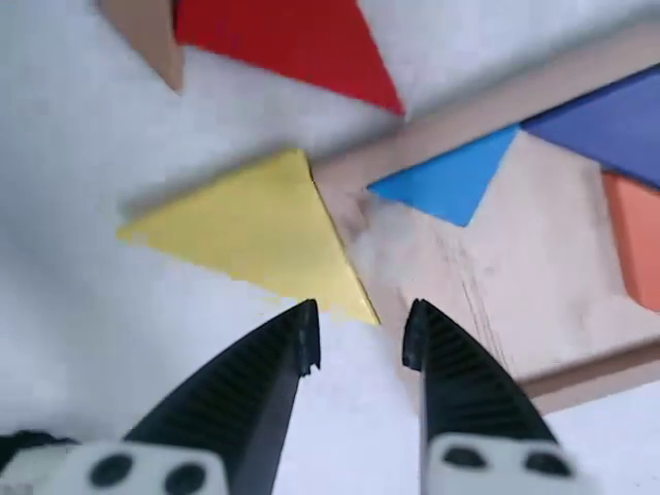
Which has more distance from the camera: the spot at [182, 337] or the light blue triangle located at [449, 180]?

the spot at [182, 337]

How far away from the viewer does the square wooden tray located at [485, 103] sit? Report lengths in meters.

0.135 m

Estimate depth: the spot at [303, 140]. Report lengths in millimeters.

148 mm

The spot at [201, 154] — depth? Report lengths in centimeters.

14.9 cm

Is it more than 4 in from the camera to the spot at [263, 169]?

yes

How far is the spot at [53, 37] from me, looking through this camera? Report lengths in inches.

5.3 in

